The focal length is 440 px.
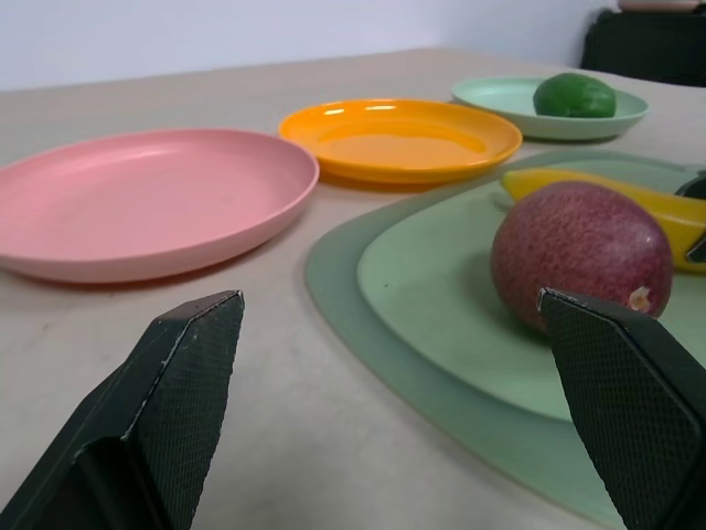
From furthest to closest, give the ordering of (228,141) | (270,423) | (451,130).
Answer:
1. (451,130)
2. (228,141)
3. (270,423)

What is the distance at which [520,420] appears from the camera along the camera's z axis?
14.2 centimetres

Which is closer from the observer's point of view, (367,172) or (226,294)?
(226,294)

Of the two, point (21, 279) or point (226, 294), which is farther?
point (21, 279)

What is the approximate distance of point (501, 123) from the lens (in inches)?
14.52

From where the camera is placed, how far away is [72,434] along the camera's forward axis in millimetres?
58

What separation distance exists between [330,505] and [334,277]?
0.357 feet

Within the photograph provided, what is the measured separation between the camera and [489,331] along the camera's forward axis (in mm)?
175

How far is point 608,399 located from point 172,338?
0.248 feet

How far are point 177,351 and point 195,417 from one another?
1.4cm

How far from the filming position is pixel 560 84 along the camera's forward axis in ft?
1.280

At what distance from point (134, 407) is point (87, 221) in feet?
0.807

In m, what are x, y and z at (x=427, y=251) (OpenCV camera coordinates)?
(0.039, -0.008, 0.228)

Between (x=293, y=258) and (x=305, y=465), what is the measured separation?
4.59 inches

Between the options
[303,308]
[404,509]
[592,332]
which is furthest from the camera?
[303,308]

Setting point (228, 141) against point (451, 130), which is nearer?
point (228, 141)

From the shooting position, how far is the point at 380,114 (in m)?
0.422

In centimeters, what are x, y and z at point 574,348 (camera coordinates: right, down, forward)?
(4.5, 1.7, 8.8)

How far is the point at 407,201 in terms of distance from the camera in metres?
0.280

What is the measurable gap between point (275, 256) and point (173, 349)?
162mm

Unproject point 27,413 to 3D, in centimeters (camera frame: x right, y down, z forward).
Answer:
(-11.4, 5.1, 15.0)

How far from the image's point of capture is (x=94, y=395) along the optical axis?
6.4 cm

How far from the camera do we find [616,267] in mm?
135
